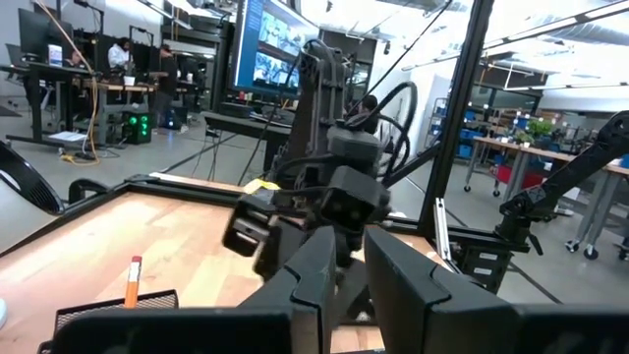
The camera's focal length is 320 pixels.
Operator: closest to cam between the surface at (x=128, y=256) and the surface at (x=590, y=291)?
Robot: The surface at (x=128, y=256) is nearer the lens.
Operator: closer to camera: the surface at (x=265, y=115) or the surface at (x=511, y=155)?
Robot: The surface at (x=265, y=115) is nearer the lens.
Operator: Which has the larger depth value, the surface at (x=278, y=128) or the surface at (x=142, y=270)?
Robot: The surface at (x=278, y=128).
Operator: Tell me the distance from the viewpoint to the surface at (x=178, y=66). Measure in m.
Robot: That's 5.08 m.
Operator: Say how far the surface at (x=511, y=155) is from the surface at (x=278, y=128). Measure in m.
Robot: Around 4.57 m, point to point.
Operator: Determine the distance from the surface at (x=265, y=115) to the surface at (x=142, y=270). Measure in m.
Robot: My estimate is 1.13 m.
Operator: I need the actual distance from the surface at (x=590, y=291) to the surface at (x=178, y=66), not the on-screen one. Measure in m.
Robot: 5.78 m or so.
